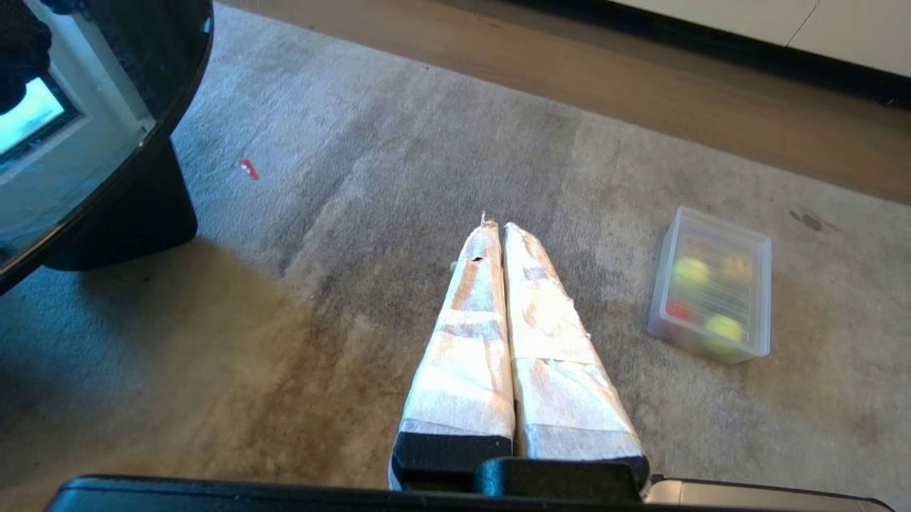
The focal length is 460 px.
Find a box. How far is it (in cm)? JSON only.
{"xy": [709, 315], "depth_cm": 79.2}
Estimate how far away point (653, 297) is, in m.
0.85
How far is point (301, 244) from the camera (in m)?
0.86
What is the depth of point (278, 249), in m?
0.85
